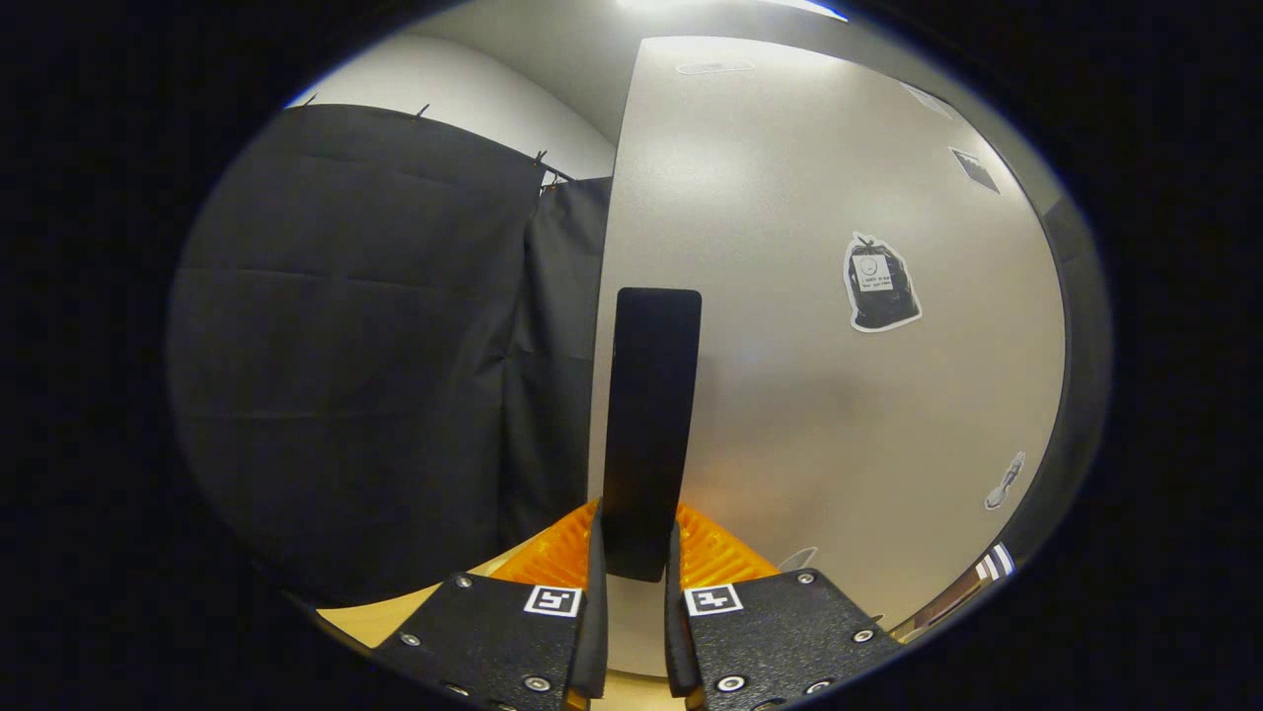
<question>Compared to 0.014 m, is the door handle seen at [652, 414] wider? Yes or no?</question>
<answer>yes</answer>
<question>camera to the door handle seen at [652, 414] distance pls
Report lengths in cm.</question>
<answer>11.6 cm</answer>
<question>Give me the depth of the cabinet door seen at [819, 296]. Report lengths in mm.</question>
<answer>133 mm</answer>
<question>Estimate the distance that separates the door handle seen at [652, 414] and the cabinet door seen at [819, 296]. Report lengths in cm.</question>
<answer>10.4 cm</answer>
